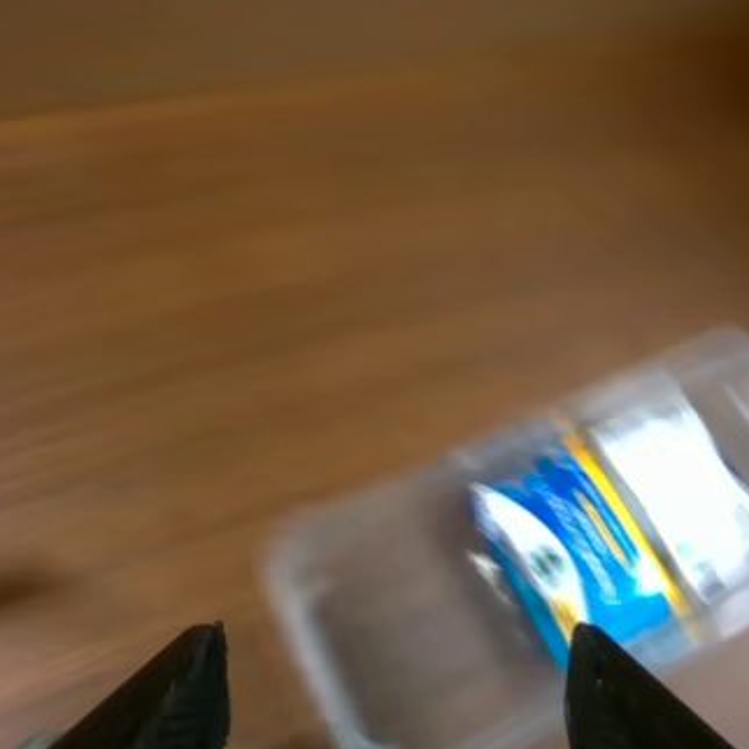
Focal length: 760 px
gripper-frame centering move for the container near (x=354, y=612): left by 2.7 cm, then down by 22.5 cm
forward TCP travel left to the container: 25.6 cm
